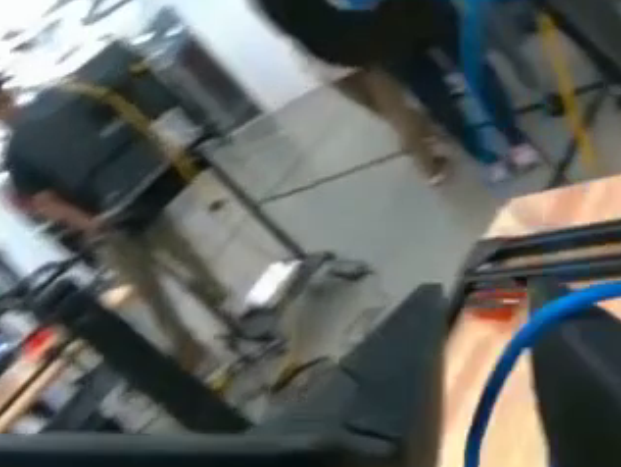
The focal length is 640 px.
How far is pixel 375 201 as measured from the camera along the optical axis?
3682mm

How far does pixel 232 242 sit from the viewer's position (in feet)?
12.366

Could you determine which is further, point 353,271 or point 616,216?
point 353,271

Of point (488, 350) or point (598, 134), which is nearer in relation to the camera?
point (488, 350)

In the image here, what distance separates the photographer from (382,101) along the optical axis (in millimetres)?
3114

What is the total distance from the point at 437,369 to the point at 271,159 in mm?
5058

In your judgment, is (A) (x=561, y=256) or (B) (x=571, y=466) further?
(A) (x=561, y=256)

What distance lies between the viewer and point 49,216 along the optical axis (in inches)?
116.55

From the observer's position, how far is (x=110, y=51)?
2.853 metres

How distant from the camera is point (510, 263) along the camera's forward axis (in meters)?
0.787

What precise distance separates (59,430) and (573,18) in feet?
8.278

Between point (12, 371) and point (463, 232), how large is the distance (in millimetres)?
1833

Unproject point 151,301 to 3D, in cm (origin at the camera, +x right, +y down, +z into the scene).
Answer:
(-72.6, 31.3, 323.1)

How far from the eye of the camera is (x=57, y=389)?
8.705 ft

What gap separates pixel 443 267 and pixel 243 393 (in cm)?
111.8

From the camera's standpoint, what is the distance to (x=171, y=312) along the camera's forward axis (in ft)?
10.832

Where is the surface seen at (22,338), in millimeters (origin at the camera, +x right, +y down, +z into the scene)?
(-1193, 437, 3006)
